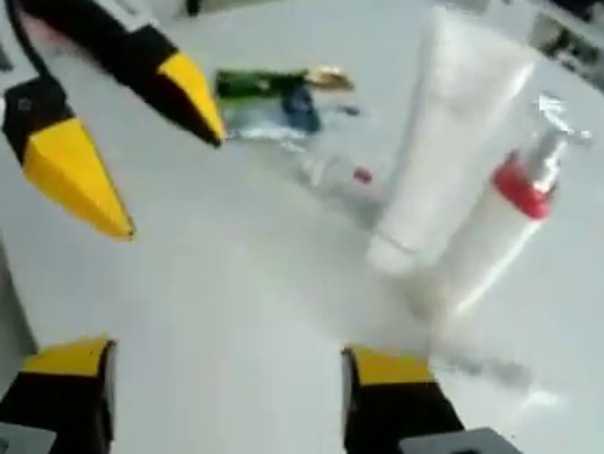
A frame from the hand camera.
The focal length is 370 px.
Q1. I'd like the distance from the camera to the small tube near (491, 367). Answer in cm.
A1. 23.9 cm

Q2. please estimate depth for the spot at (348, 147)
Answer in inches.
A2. 14.8 in

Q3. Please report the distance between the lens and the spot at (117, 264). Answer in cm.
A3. 24.9 cm

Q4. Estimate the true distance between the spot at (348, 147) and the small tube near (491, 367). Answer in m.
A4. 0.252 m

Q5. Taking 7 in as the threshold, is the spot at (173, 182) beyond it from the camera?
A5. Yes

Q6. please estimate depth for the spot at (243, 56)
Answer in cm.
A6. 48.6 cm

